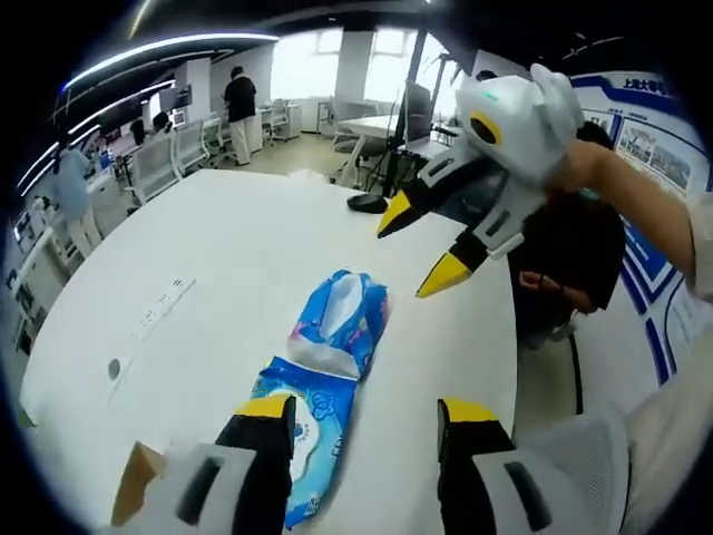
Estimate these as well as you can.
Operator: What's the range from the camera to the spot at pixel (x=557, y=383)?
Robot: Approximately 1073 mm.
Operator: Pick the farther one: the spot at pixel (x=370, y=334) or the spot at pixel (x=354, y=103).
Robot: The spot at pixel (x=354, y=103).
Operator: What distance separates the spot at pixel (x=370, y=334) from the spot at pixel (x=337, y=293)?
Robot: Approximately 65 mm.
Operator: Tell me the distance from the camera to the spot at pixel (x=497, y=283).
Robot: Approximately 434 mm.
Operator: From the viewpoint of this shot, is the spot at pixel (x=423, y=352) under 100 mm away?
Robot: No.
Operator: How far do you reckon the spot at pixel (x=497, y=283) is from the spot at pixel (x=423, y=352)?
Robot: Approximately 246 mm.
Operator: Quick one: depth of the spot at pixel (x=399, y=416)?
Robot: Approximately 252 mm.
